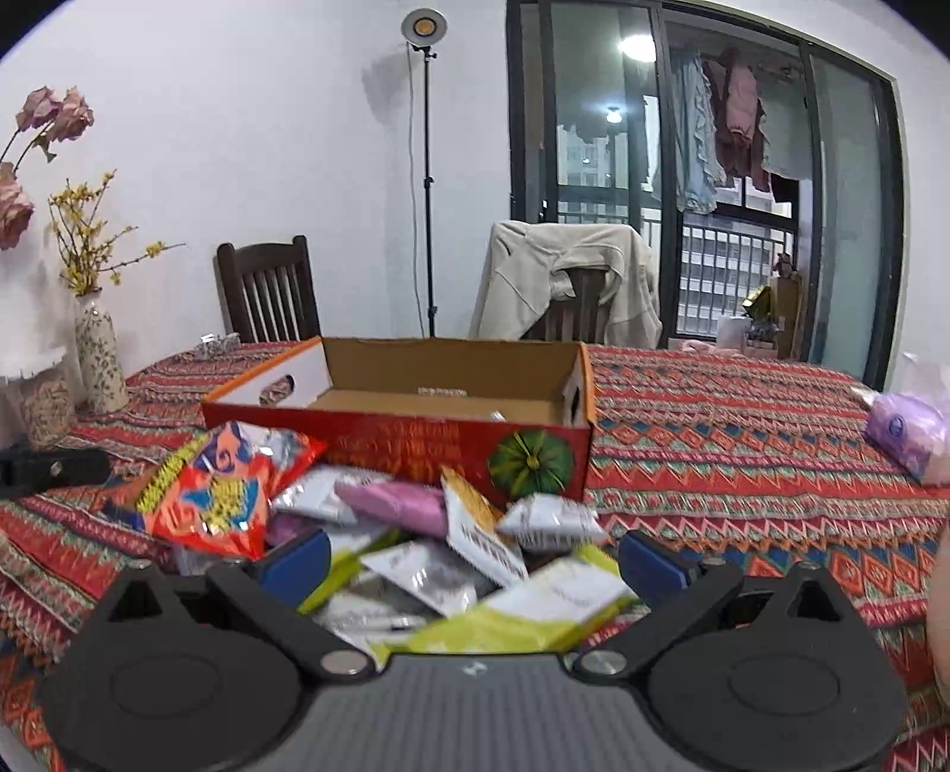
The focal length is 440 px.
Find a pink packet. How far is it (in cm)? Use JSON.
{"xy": [414, 508], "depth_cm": 24.0}
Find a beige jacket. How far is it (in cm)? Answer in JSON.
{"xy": [529, 258], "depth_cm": 122.6}
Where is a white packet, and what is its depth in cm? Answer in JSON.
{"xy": [542, 521], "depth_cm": 24.3}
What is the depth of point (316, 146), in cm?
123.6
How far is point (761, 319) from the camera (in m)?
3.269
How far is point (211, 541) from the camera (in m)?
0.192
